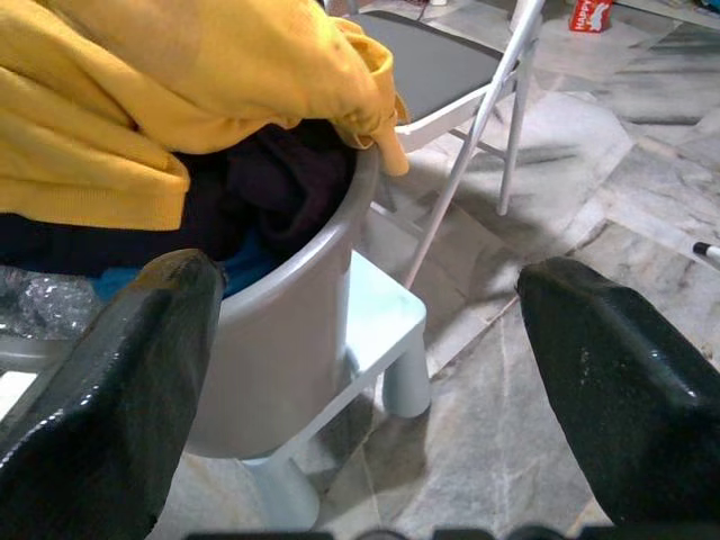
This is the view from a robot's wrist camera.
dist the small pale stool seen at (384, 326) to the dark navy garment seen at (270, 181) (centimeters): 35.6
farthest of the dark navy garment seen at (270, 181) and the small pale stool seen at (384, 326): small pale stool
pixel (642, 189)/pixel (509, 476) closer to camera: pixel (509, 476)
